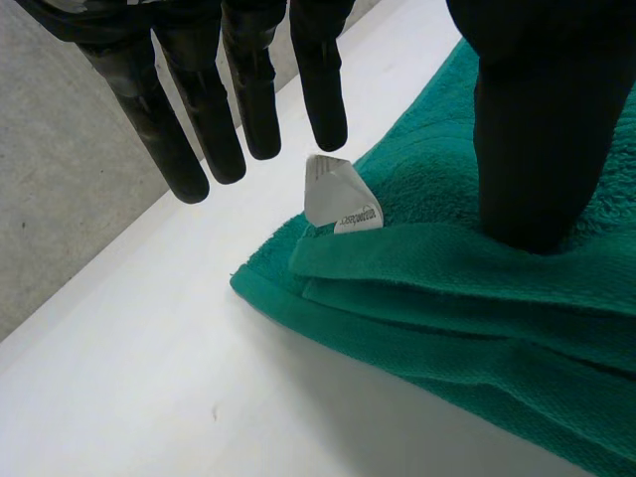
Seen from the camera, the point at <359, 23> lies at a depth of 0.765 m.
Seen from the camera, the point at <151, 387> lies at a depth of 0.242 m.
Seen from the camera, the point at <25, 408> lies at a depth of 0.329 m.
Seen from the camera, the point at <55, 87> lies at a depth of 0.552 m.
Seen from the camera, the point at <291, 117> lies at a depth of 0.530 m.
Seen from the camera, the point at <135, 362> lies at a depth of 0.277 m.
